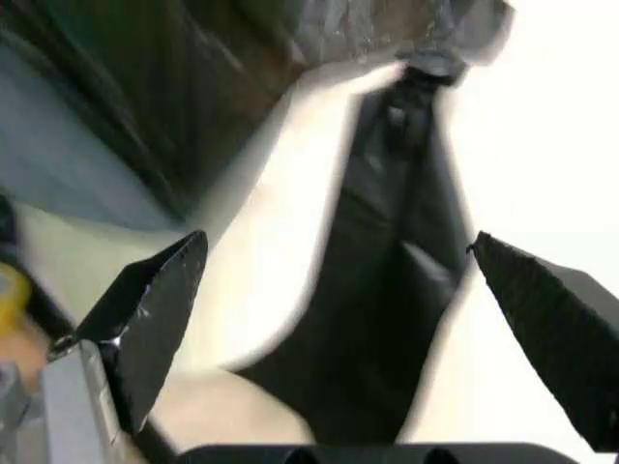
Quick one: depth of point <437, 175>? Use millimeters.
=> 370 millimeters
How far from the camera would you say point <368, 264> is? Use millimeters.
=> 393 millimeters
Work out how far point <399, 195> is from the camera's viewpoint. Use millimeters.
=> 384 millimeters
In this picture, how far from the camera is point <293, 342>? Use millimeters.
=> 431 millimeters
